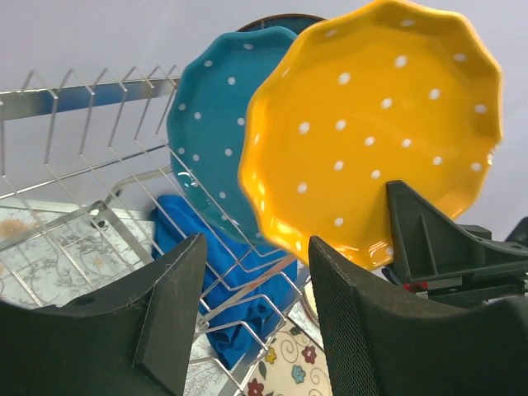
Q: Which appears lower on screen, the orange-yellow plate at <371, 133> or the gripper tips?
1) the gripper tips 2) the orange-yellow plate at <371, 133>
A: 1
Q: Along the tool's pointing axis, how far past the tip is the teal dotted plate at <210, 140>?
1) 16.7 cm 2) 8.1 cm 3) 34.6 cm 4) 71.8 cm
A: 1
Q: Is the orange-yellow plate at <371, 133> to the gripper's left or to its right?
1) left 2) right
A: 2
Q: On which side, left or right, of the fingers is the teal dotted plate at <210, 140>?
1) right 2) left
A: 2
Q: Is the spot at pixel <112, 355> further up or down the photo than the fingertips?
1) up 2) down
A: 2
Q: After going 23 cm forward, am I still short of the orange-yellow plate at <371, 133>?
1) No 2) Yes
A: 1
